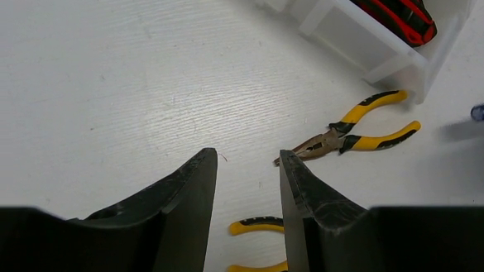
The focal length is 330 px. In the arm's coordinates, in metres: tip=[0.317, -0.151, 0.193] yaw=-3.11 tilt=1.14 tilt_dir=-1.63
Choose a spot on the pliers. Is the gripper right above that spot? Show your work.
Pliers: at (335, 140)
Spot straight below the gripper: (220, 180)
Offset right in the picture ≈ 0.115 m
Offset up in the picture ≈ 0.041 m
Picture right, in the arm's axes = (cos(yaw), sin(yaw)) = (cos(-3.11), sin(-3.11)) = (-1.000, -0.032)
Picture up, in the arm's axes = (-sin(yaw), cos(yaw)) = (0.032, -1.000)
Move = offset right × picture right + offset up × picture up = 0.115 × (-1.000, -0.032) + 0.041 × (0.032, -1.000) = (-0.114, -0.045) m
Target = tip + move = (0.317, -0.151) + (-0.114, -0.045) = (0.203, -0.196) m
Distance to move = √((-0.114)² + (-0.045)²) = 0.123 m
Lined up (within 0.02 m)? 0.123 ≥ 0.02, so no
